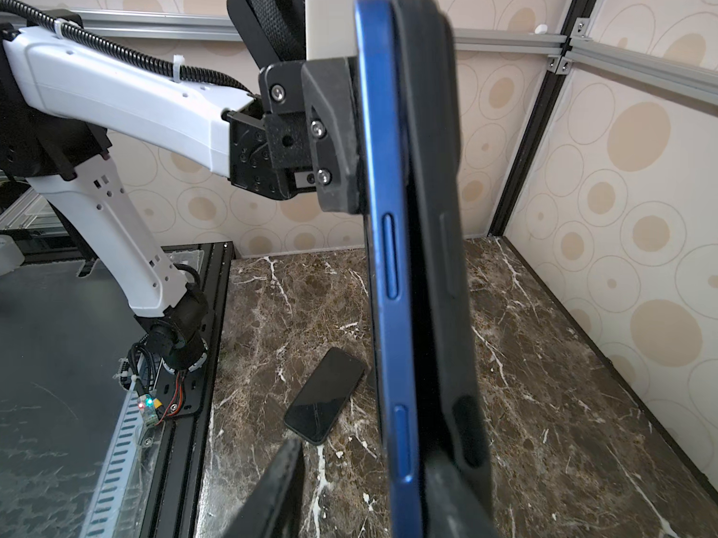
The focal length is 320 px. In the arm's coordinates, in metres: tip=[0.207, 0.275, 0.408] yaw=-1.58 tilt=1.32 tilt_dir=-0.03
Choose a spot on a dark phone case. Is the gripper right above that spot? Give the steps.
Dark phone case: pixel (424, 29)
Going straight down, the gripper lands at: (356, 451)
Offset right in the picture ≈ 0.008 m
Offset up in the picture ≈ 0.043 m
Picture right, in the arm's axes = (cos(yaw), sin(yaw)) = (cos(-1.58), sin(-1.58)) = (-0.009, -1.000)
Picture up, in the arm's axes = (-sin(yaw), cos(yaw)) = (1.000, -0.009)
Move = offset right · picture right + offset up · picture up = 0.008 · (-0.009, -1.000) + 0.043 · (1.000, -0.009) = (0.043, -0.008) m
Goal = tip + move = (0.207, 0.275) + (0.043, -0.008) = (0.250, 0.267) m
Distance to move = √(0.043² + (-0.008)²) = 0.044 m
Lined up (within 0.02 m)? 0.044 ≥ 0.02, so no
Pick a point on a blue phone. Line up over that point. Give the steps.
Blue phone: pixel (383, 145)
Going straight down, the gripper lands at: (356, 451)
Offset right in the picture ≈ 0.001 m
Offset up in the picture ≈ 0.029 m
Picture right, in the arm's axes = (cos(yaw), sin(yaw)) = (cos(-1.58), sin(-1.58)) = (-0.009, -1.000)
Picture up, in the arm's axes = (-sin(yaw), cos(yaw)) = (1.000, -0.009)
Move = offset right · picture right + offset up · picture up = 0.001 · (-0.009, -1.000) + 0.029 · (1.000, -0.009) = (0.029, -0.001) m
Goal = tip + move = (0.207, 0.275) + (0.029, -0.001) = (0.236, 0.274) m
Distance to move = √(0.029² + (-0.001)²) = 0.029 m
Lined up already (within 0.02 m)? 0.029 ≥ 0.02, so no
